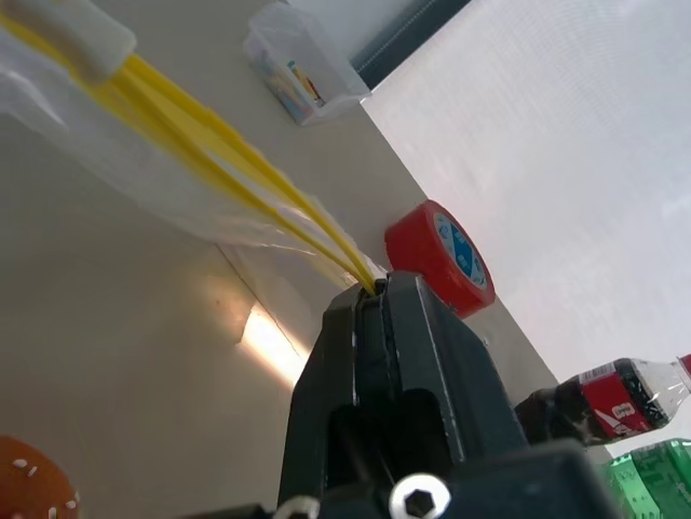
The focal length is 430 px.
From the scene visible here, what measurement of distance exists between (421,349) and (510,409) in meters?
0.01

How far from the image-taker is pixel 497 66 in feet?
2.29

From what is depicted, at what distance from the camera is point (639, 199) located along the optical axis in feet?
2.16

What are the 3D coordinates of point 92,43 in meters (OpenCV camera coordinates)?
(-0.044, -0.038, 0.075)

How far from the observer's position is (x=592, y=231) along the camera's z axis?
0.69 meters

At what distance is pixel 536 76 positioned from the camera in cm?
67.7

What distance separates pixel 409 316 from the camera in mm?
71

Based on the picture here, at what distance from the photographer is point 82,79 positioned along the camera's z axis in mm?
78

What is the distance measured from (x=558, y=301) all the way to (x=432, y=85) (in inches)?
16.99

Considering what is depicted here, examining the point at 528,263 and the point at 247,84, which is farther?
the point at 528,263

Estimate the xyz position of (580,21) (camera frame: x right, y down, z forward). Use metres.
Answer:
(0.359, -0.357, 0.631)

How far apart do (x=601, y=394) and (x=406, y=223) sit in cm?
23.7

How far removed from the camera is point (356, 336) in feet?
0.24

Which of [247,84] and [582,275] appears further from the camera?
[582,275]

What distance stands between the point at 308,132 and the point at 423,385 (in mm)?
387

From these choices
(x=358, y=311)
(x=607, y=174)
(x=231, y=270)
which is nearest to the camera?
(x=358, y=311)

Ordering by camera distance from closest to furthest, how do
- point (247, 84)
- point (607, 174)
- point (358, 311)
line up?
point (358, 311), point (247, 84), point (607, 174)

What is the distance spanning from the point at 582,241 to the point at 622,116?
199 mm

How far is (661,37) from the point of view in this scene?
0.60 metres

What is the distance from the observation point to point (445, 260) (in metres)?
0.38

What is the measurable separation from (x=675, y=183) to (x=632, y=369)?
40.9 cm

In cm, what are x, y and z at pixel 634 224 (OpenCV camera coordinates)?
(46.5, -5.6, 66.9)

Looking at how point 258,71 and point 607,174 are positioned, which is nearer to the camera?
point 258,71
